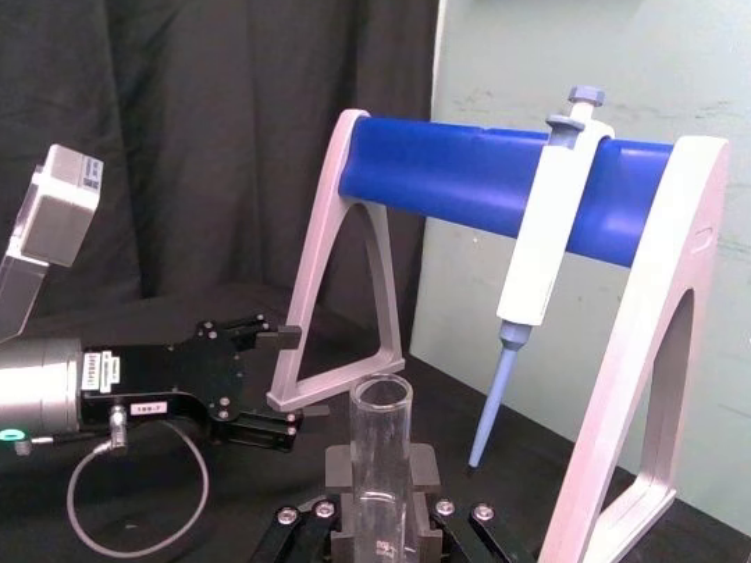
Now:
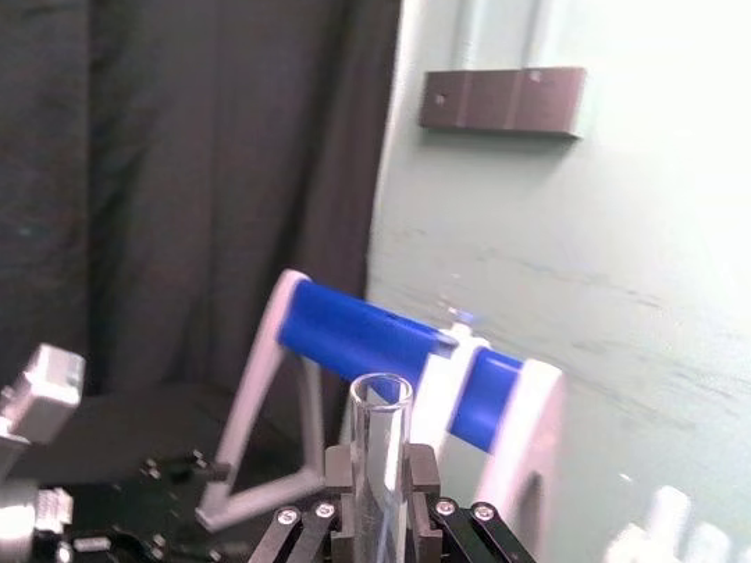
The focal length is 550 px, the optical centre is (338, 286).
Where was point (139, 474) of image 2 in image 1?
[197, 337]
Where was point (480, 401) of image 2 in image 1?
[612, 203]
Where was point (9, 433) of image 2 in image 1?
[21, 252]
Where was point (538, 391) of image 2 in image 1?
[697, 172]
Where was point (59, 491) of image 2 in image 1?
[106, 353]
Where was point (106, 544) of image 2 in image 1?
[165, 408]
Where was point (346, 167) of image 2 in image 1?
[397, 27]
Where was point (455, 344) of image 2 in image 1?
[579, 127]
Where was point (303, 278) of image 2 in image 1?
[363, 115]
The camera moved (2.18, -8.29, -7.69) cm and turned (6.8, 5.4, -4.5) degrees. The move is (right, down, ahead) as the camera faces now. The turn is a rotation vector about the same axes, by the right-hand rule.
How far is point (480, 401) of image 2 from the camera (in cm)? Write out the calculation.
Same point in image 1: (612, 203)
Lens distortion: small
With the camera's turn undone = (612, 203) rotated by (-6.8, -5.4, 4.5) degrees = (551, 290)
Disparity in y = 290 - 401 = -111 px
Pixels from centre = 290 - 286 = 4 px
Depth = (focal length * move down - pixels from centre * move ahead) / disparity = (550 * (-8.29) - 4 * (-7.69)) / (-111) = (-4559.5 - (-30.76)) / (-111) = -4528.74 / (-111) = 40.8 cm
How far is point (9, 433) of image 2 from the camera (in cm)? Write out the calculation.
Same point in image 1: (21, 252)
Lens distortion: small
With the camera's turn undone = (21, 252) rotated by (-6.8, -5.4, 4.5) degrees = (-50, 289)
Disparity in y = 289 - 433 = -144 px
Pixels from centre = 289 - 286 = 3 px
Depth = (focal length * move down - pixels from centre * move ahead) / disparity = (550 * (-8.29) - 3 * (-7.69)) / (-144) = (-4559.5 - (-23.07)) / (-144) = -4536.43 / (-144) = 31.5 cm
